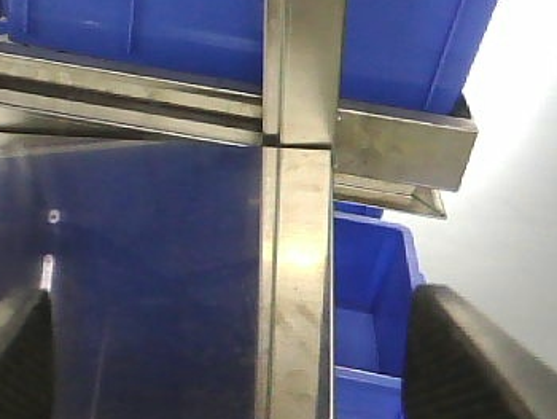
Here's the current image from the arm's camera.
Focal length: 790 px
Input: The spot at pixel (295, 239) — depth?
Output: 57.8cm
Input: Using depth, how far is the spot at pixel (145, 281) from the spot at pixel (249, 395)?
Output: 12.1cm
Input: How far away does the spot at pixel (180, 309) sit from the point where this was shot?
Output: 51.0cm
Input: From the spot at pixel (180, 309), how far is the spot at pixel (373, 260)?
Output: 91.9cm
